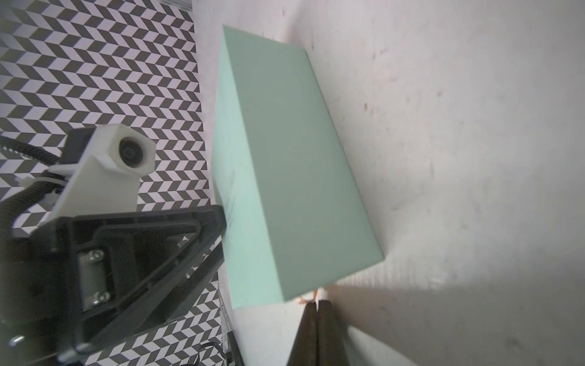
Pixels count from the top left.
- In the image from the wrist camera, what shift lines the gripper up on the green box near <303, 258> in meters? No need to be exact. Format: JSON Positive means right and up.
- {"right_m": 0.00, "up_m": 0.05}
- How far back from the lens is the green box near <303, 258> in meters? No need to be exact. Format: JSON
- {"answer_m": 0.05}
